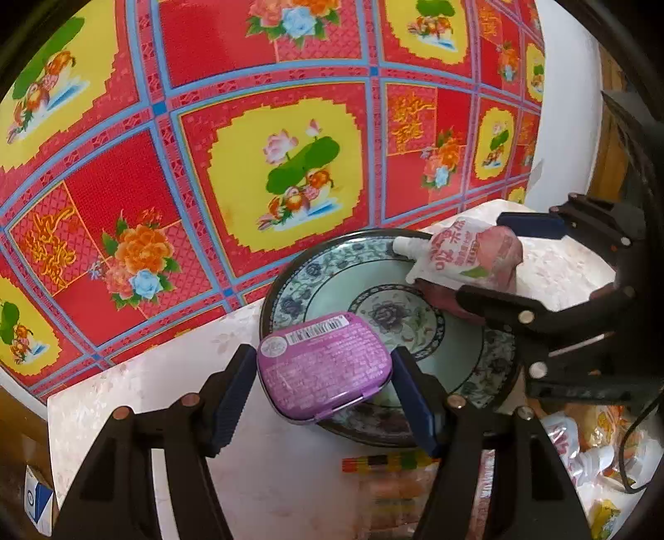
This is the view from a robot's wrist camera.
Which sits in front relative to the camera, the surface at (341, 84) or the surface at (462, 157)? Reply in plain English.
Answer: The surface at (341, 84) sits closer.
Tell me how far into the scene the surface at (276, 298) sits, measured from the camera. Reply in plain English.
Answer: Estimated at 17.2cm.
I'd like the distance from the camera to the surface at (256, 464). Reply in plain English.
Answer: 10.6cm or so.
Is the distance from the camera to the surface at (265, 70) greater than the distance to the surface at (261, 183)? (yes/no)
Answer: No.
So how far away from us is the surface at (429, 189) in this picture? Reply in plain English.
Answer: Roughly 23.8cm from the viewpoint.
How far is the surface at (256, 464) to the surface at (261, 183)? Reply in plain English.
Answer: Around 17.0cm, point to point.
